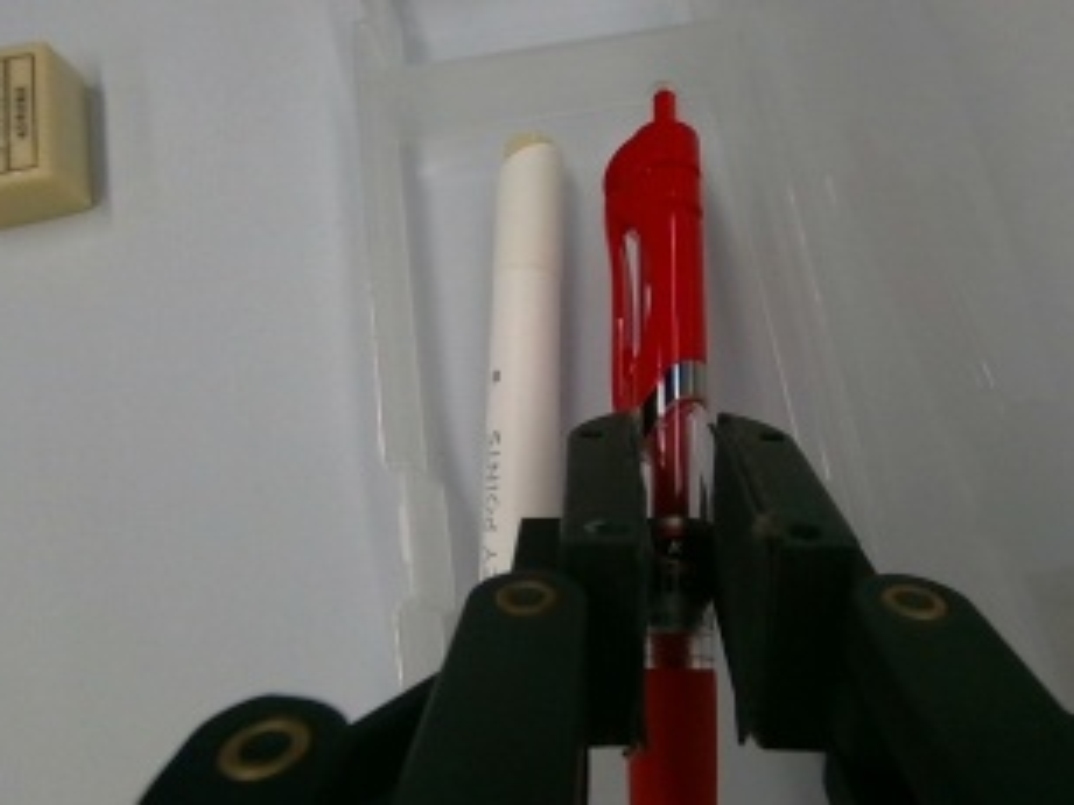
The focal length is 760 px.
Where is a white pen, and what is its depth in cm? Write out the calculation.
Location: (526, 334)
Edges: (492, 357), (558, 360)
Size in pixels = sqrt((558 - 492)^2 + (360 - 357)^2) = 66 px
Physical size ≈ 1.1 cm
Distance = focal length * physical size / size in pixels = 760 * 1.1 / 66 = 12.7 cm
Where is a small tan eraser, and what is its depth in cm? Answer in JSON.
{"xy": [12, 134], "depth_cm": 14.8}
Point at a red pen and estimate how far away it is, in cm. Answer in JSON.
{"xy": [655, 229], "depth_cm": 9.7}
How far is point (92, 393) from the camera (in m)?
0.147
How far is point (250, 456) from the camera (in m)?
0.142
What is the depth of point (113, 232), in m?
0.156
